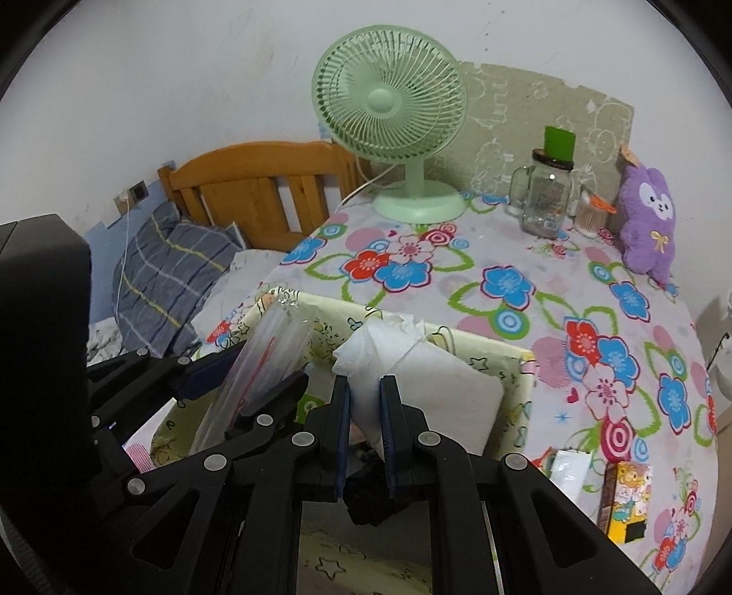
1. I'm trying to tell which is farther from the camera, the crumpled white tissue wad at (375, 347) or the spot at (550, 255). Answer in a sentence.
As for the crumpled white tissue wad at (375, 347) and the spot at (550, 255), the farther away is the spot at (550, 255).
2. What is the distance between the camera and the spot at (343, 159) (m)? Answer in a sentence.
The depth of the spot at (343, 159) is 0.558 m.
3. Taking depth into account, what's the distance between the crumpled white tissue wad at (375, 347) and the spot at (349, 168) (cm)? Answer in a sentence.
As the crow flies, the crumpled white tissue wad at (375, 347) to the spot at (349, 168) is 56.2 cm.
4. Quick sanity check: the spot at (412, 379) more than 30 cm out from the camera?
No.
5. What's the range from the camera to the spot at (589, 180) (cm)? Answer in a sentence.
Looking through the camera, the spot at (589, 180) is about 37.4 cm away.
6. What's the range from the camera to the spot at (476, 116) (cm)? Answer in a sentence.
The distance between the lens and the spot at (476, 116) is 41.1 cm.
